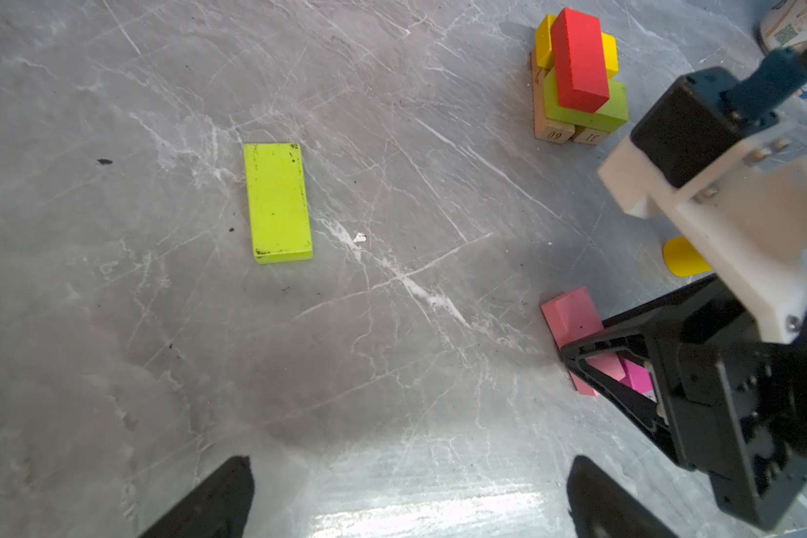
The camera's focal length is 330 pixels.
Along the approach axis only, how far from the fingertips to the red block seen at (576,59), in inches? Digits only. 7.6
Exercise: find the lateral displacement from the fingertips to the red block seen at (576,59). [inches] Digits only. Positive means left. -4.4
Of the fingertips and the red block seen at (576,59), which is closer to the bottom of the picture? the fingertips
